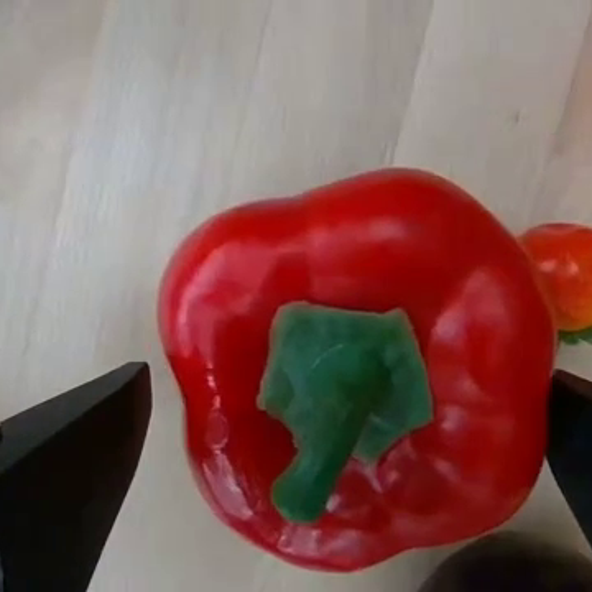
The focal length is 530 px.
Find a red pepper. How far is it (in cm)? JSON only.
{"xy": [359, 362], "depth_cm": 8.3}
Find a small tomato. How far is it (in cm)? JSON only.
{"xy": [576, 272], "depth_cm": 13.8}
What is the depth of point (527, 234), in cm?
15.2
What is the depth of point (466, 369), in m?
0.089
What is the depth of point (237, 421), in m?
0.094
